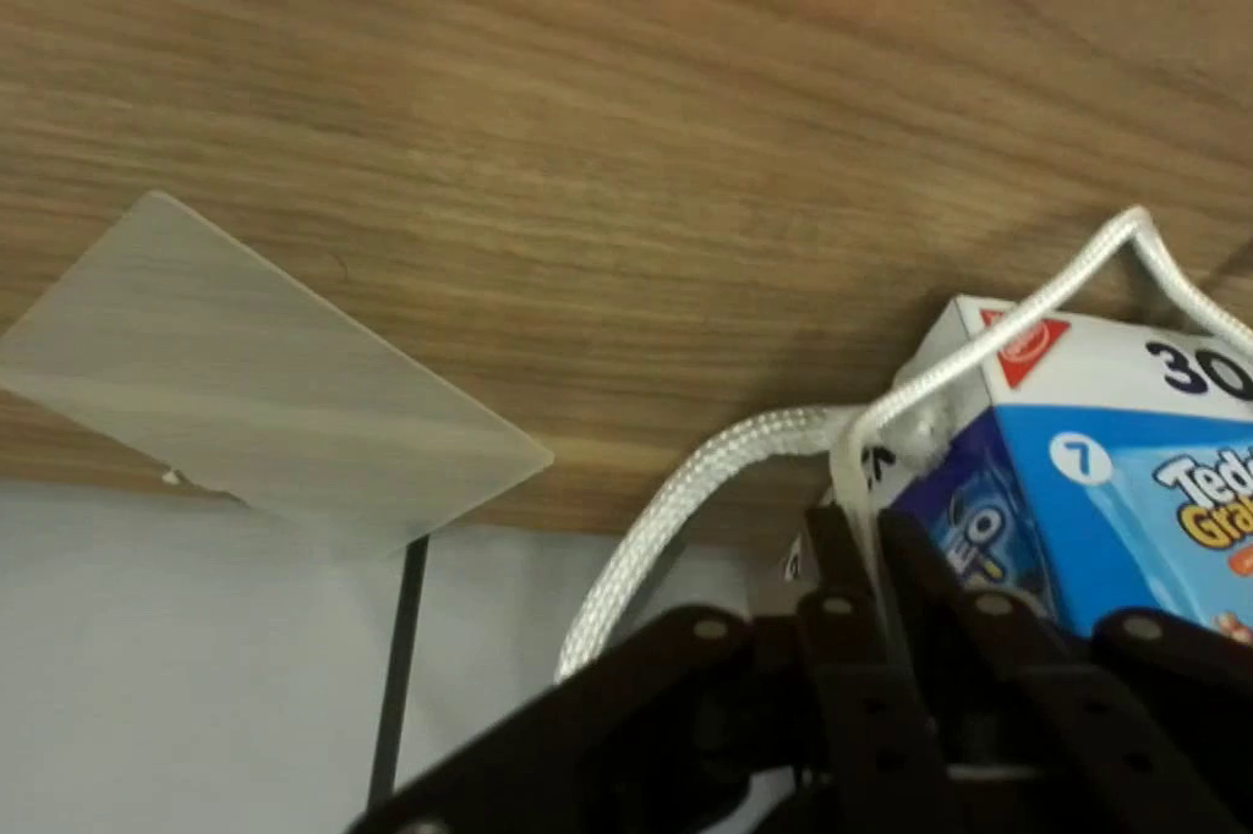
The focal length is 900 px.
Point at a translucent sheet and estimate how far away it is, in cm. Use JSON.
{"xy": [175, 346], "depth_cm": 24.4}
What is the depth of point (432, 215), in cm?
21.8
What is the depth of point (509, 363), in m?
0.259
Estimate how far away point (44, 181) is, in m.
0.203
